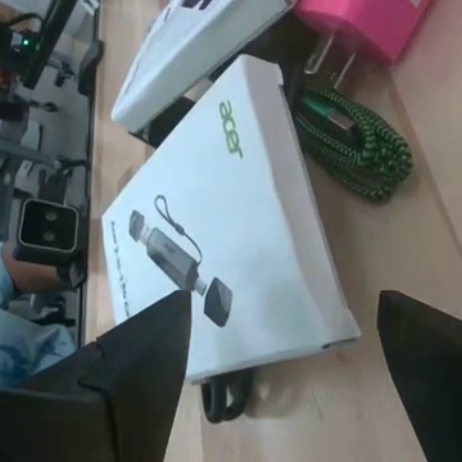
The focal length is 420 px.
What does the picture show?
A gripper reaches over a wooden surface holding an Acer box, another box, a plug and a coiled braided cable, with a person wearing a watch at the left.

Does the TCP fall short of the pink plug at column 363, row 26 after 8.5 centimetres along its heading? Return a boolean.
false

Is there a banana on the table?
No, there's no banana.

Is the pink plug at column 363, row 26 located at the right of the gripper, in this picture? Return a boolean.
true

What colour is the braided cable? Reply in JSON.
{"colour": "green"}

